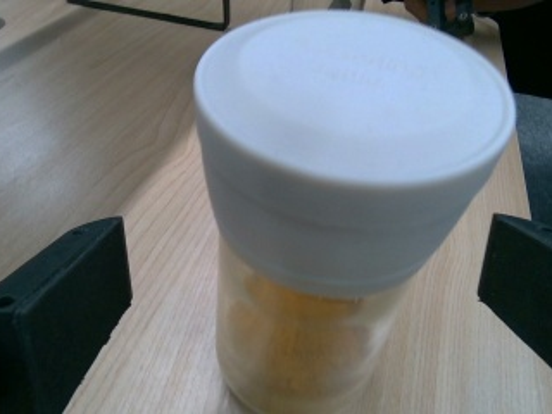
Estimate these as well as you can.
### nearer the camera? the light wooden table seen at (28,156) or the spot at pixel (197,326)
The spot at pixel (197,326)

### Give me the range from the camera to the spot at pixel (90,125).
23.8 centimetres

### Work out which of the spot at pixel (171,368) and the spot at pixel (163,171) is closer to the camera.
The spot at pixel (171,368)

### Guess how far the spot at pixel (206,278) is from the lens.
17.5 centimetres

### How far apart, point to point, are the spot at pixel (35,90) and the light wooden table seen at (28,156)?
7.2 centimetres

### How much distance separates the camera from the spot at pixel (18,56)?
28.7 centimetres

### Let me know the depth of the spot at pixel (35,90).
25.8 centimetres

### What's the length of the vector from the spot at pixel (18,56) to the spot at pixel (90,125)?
11.7 centimetres

